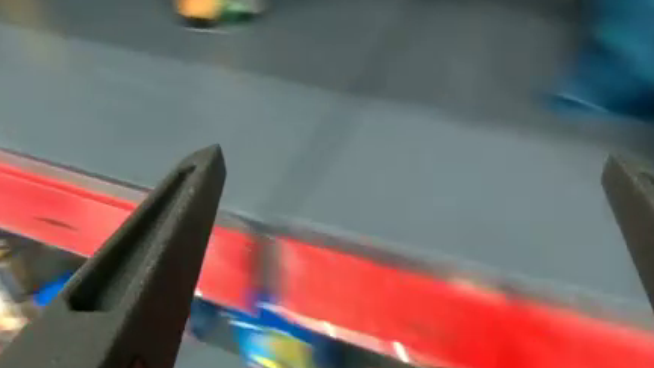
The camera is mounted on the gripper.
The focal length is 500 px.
[INFO] closer one (the spot at (180, 182), the spot at (288, 194)): The spot at (180, 182)
[INFO] range the spot at (288, 194) to the spot at (495, 46): 7.3 inches
[INFO] distant one of the spot at (595, 147), the spot at (542, 329): The spot at (595, 147)
[INFO] camera range to the spot at (495, 46): 12.9 inches
[INFO] estimated depth of the spot at (438, 47): 13.2 inches
[INFO] distance camera to the spot at (373, 97): 11.9 inches
[INFO] distance from the spot at (595, 147) to the spot at (438, 47): 5.3 inches
